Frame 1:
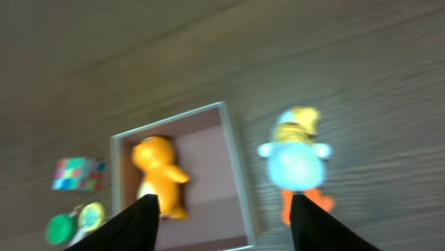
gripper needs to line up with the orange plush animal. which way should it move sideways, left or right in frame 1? Left
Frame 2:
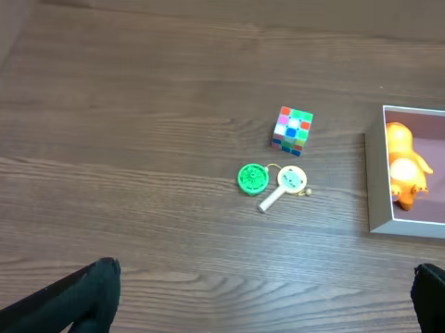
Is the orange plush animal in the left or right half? Right
